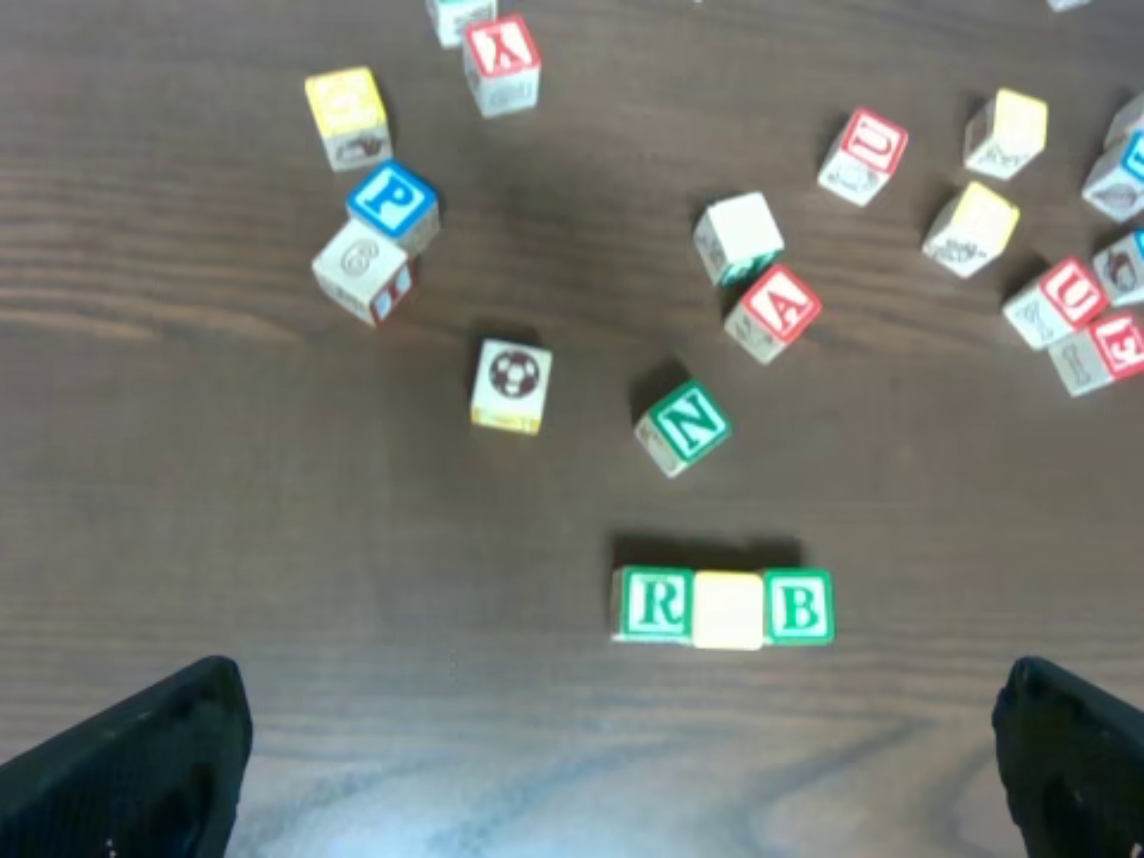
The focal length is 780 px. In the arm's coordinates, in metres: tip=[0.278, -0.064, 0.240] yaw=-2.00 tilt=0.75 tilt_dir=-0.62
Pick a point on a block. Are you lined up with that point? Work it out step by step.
Block: at (342, 91)
Spot straight below the gripper: (508, 663)
Offset right in the image ≈ -0.090 m
Offset up in the image ≈ 0.247 m
Image right, in the arm's axes = (cos(yaw), sin(yaw)) = (cos(-2.00), sin(-2.00)) = (-0.416, -0.909)
Image up, in the arm's axes = (-sin(yaw), cos(yaw)) = (0.909, -0.416)
Move = offset right × image right + offset up × image up = -0.090 × (-0.416, -0.909) + 0.247 × (0.909, -0.416) = (0.262, -0.021) m
Goal = tip + move = (0.278, -0.064) + (0.262, -0.021) = (0.540, -0.085) m
Length of the move = √(0.262² + (-0.021)²) = 0.263 m
Lined up (within 0.02 m)? 0.263 ≥ 0.02, so no
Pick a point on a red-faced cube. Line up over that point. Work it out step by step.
Red-faced cube: at (501, 60)
Spot straight below the gripper: (508, 663)
Offset right in the image ≈ -0.020 m
Offset up in the image ≈ 0.274 m
Image right, in the arm's axes = (cos(yaw), sin(yaw)) = (cos(-2.00), sin(-2.00)) = (-0.416, -0.909)
Image up, in the arm's axes = (-sin(yaw), cos(yaw)) = (0.909, -0.416)
Move = offset right × image right + offset up × image up = -0.020 × (-0.416, -0.909) + 0.274 × (0.909, -0.416) = (0.257, -0.096) m
Goal = tip + move = (0.278, -0.064) + (0.257, -0.096) = (0.535, -0.160) m
Length of the move = √(0.257² + (-0.096)²) = 0.274 m
Lined up before moving (within 0.02 m)? 0.274 ≥ 0.02, so no
